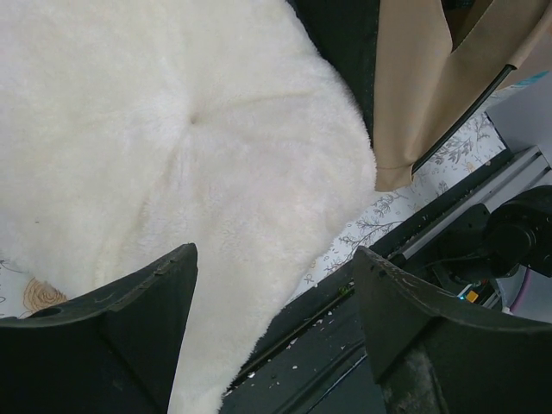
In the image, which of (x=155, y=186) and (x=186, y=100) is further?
(x=186, y=100)

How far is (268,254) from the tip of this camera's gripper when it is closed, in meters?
0.080

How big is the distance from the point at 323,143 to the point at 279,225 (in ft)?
0.275

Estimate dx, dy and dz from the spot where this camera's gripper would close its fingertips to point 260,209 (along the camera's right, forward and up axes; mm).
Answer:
(-10, 83, 20)

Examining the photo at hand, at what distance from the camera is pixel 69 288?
20.9 cm

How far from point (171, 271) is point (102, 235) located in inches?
4.65

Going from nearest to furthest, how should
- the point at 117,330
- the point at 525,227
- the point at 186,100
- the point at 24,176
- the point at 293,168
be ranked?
the point at 117,330, the point at 24,176, the point at 293,168, the point at 186,100, the point at 525,227

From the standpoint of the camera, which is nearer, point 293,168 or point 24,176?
point 24,176

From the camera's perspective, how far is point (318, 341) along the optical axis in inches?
13.27

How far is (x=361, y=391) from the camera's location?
0.338m

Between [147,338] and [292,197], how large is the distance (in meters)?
0.161

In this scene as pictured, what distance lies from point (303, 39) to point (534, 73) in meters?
0.284

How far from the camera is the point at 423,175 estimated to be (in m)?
0.458

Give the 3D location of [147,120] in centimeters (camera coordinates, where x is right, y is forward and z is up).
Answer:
(-9.5, 24.7, 6.6)

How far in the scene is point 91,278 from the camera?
0.207 meters

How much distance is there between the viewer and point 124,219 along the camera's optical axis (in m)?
0.213

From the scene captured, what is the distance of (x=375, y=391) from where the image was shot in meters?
0.344

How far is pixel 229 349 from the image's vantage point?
218mm

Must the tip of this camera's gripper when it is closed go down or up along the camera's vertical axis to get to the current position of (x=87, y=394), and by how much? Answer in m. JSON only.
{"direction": "down", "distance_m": 0.018}

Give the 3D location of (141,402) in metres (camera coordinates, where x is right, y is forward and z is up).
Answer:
(-0.037, 0.091, -0.052)

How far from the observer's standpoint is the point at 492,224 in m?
0.339

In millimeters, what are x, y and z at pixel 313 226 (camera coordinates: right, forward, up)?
(27, 247, -12)

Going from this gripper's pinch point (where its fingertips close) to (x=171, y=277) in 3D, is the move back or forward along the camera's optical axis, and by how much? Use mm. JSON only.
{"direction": "back", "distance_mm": 36}

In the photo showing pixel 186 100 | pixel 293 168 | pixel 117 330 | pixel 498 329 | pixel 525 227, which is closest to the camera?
pixel 498 329

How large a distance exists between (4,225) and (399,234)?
387 millimetres

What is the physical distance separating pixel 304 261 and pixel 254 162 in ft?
0.269

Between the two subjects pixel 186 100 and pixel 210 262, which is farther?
pixel 186 100
